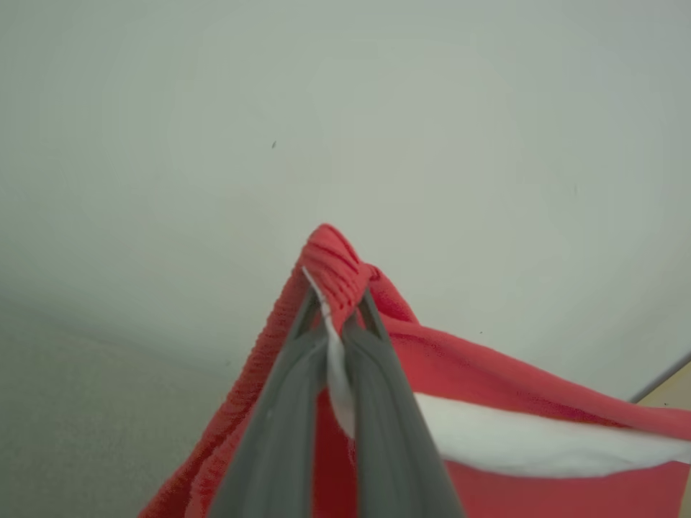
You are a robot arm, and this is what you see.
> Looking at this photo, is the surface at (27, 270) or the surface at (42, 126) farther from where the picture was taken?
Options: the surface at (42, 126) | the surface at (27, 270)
the surface at (27, 270)
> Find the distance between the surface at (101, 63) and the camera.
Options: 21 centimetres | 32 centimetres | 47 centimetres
32 centimetres
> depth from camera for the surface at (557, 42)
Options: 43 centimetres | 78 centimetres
43 centimetres
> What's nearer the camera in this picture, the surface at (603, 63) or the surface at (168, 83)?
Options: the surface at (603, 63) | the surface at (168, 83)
the surface at (168, 83)
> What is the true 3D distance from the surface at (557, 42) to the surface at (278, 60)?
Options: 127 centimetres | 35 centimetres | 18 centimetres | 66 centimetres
35 centimetres
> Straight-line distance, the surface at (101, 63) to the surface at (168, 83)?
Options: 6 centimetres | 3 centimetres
6 centimetres
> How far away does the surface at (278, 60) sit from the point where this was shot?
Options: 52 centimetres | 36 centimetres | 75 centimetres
36 centimetres
